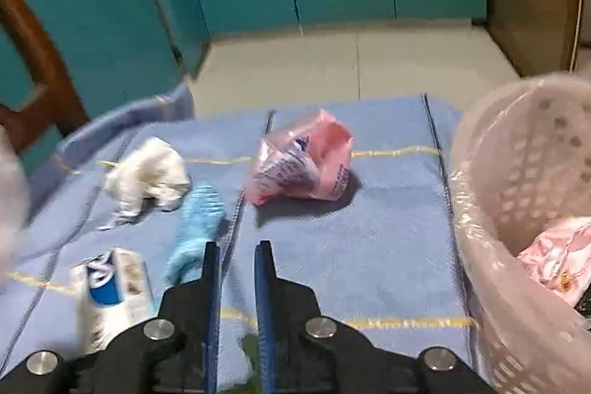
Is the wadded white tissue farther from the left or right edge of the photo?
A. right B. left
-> A
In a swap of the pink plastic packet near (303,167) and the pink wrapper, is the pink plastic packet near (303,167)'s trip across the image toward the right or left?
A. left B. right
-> B
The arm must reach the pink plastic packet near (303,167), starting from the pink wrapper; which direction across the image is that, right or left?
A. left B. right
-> A
